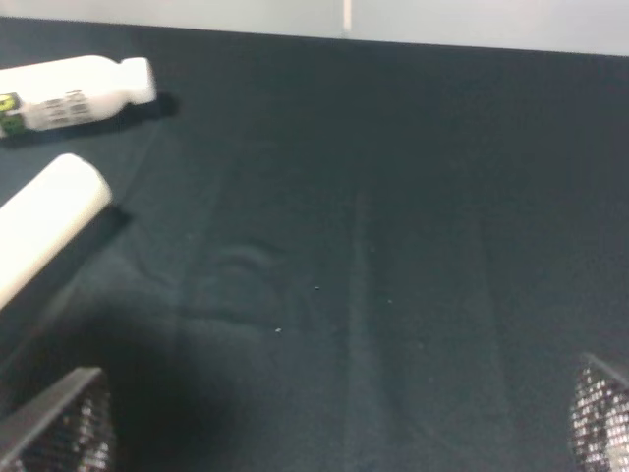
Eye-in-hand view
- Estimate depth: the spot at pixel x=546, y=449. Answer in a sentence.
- The distance from the camera to the spot at pixel x=546, y=449 is 36.1cm.
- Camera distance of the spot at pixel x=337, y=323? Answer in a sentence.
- Looking through the camera, the spot at pixel x=337, y=323 is about 42.1cm away.
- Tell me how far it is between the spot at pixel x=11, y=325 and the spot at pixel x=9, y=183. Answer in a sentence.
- In the real scene, the spot at pixel x=11, y=325 and the spot at pixel x=9, y=183 are separated by 15.2cm, point to point.
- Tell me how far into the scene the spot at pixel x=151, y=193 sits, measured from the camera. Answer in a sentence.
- The spot at pixel x=151, y=193 lies at roughly 50.9cm from the camera.
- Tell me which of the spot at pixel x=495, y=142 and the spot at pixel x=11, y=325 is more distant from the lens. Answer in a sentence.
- Of the spot at pixel x=495, y=142 and the spot at pixel x=11, y=325, the more distant from the viewpoint is the spot at pixel x=495, y=142.
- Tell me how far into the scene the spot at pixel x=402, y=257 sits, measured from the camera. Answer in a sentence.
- The camera sees the spot at pixel x=402, y=257 at a depth of 45.6cm.
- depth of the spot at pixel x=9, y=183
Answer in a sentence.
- The spot at pixel x=9, y=183 lies at roughly 52.3cm from the camera.
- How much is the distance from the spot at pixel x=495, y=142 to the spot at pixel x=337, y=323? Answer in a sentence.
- The 3D distance between the spot at pixel x=495, y=142 and the spot at pixel x=337, y=323 comes to 23.2cm.
